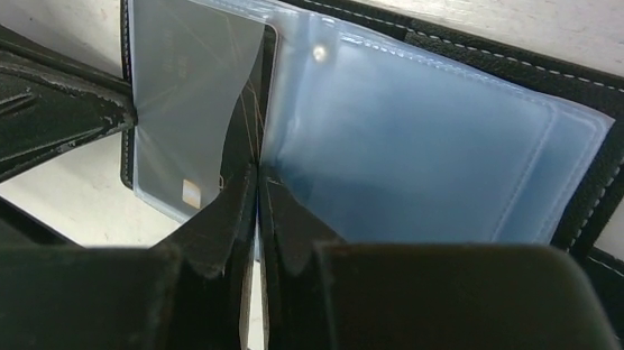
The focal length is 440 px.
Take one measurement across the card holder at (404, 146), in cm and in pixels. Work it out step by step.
Physical span: about 13.7 cm
Edges: (132, 79), (564, 209)
Apparent span = sqrt((564 - 132)^2 + (209 - 79)^2) = 451 px
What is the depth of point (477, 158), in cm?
11.1
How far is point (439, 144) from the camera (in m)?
0.115
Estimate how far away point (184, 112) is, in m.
0.155
